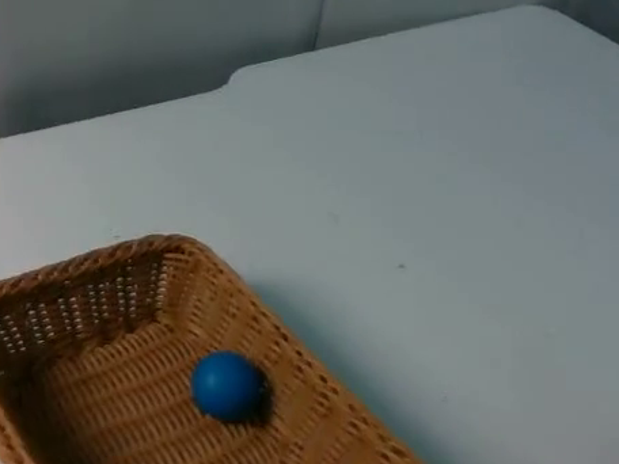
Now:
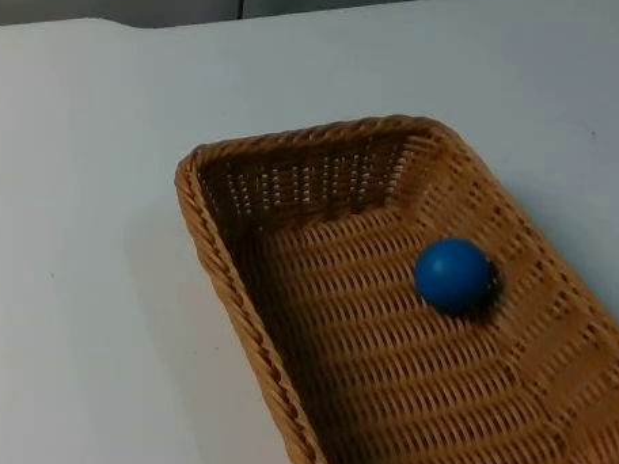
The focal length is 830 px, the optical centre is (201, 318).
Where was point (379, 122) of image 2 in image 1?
[134, 245]
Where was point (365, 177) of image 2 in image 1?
[132, 296]
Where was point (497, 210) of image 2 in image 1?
[255, 319]
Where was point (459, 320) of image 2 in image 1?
[241, 427]
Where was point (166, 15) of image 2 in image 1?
out of view
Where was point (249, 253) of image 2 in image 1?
[28, 392]
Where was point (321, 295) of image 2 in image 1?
[107, 424]
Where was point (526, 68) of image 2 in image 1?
[267, 161]
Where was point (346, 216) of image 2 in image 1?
[121, 336]
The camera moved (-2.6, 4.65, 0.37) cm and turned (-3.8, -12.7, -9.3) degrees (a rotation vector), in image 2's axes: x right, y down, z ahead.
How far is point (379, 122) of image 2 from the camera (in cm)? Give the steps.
In image 1: (134, 245)
Lens distortion: small
With the camera's turn undone = (134, 245) rotated by (3.8, 12.7, 9.3) degrees = (336, 193)
Shift in y = 193 - 122 = 71 px
Pixels from centre = 193 - 318 = -125 px
Depth = (focal length * move down - pixels from centre * move ahead) / shift = (830 * 4.65 - (-125) * 0.37) / 71 = (3859.5 - (-46.25)) / 71 = 3905.75 / 71 = 55.0 cm
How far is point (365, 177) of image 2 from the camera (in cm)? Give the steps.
In image 1: (132, 296)
Lens distortion: small
With the camera's turn undone = (132, 296) rotated by (3.8, 12.7, 9.3) degrees = (325, 244)
Shift in y = 244 - 177 = 67 px
Pixels from centre = 244 - 318 = -74 px
Depth = (focal length * move down - pixels from centre * move ahead) / shift = (830 * 4.65 - (-74) * 0.37) / 67 = (3859.5 - (-27.38)) / 67 = 3886.88 / 67 = 58.0 cm
